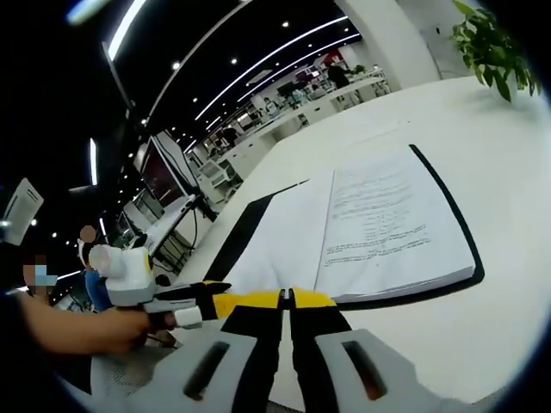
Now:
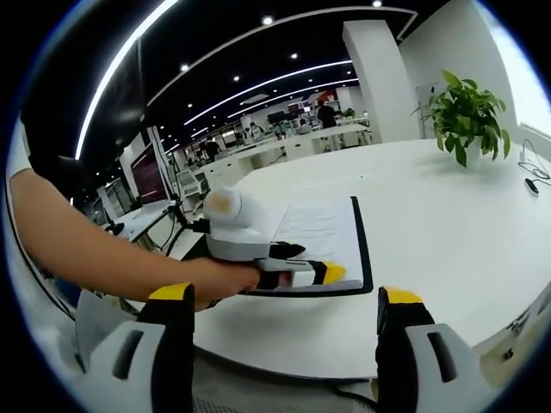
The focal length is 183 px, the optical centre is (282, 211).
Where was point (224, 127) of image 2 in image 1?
[237, 112]
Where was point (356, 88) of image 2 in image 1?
[359, 43]
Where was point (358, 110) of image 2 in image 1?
[367, 65]
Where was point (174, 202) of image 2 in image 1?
[193, 197]
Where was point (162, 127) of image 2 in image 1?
[173, 129]
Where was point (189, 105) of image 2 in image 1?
[195, 99]
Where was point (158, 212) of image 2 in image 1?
[177, 212]
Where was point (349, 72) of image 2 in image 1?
[346, 29]
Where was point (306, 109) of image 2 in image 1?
[315, 74]
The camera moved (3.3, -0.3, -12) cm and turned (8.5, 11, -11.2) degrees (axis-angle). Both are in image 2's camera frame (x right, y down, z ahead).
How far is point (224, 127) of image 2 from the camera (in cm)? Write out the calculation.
Match in image 1: (237, 112)
Lens distortion: too large to triangulate
Depth by eye ≈ 555.1 cm
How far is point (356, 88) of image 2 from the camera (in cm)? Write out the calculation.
Match in image 1: (359, 43)
Lens distortion: too large to triangulate
Depth by eye ≈ 518.5 cm
